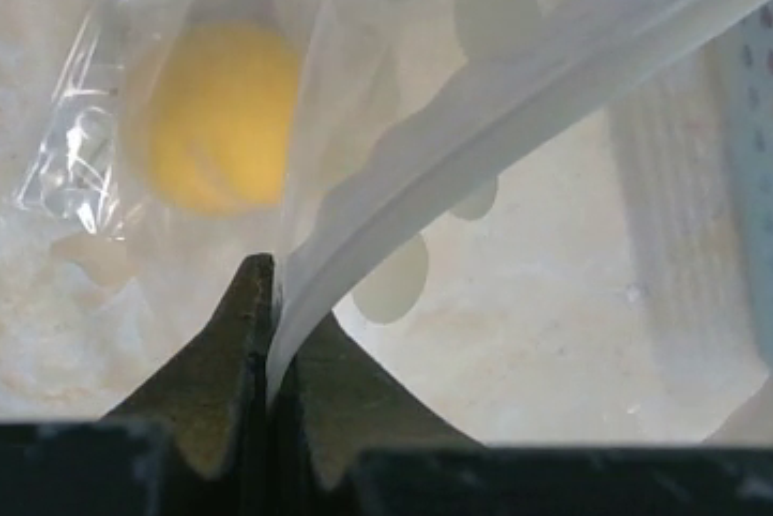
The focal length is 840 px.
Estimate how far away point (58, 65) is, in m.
0.291
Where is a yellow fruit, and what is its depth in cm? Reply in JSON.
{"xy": [208, 131], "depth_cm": 28.9}
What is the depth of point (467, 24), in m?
0.287
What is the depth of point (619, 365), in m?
0.329
